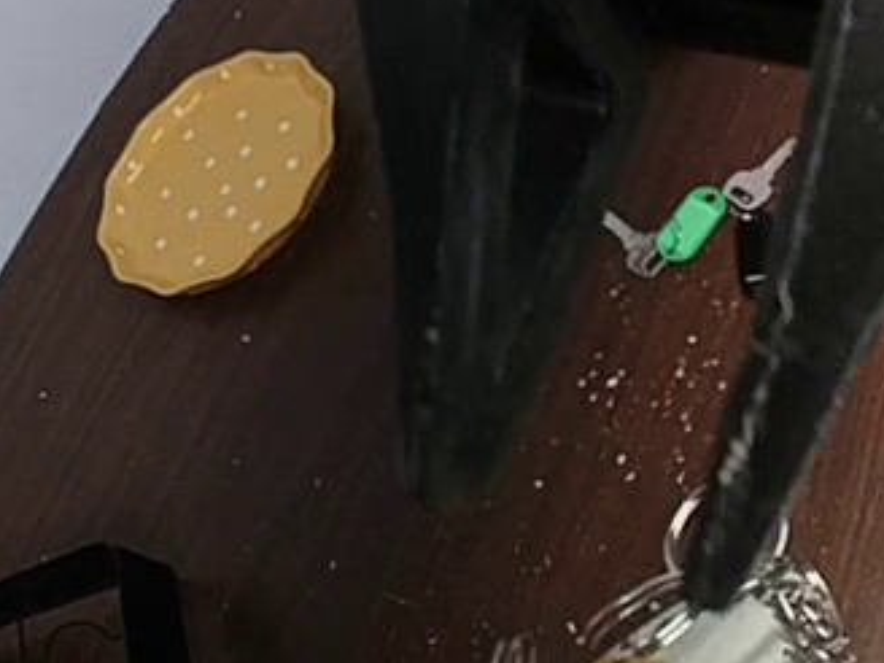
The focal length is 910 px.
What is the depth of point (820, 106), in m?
0.07
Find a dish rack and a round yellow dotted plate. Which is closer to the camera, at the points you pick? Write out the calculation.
Dish rack: pixel (76, 642), depth: about 46.4 cm
Round yellow dotted plate: pixel (214, 184), depth: about 59.7 cm
Compare the depths: 46.4 < 59.7
Closer: dish rack
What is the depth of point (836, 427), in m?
0.39
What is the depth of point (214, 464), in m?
0.50
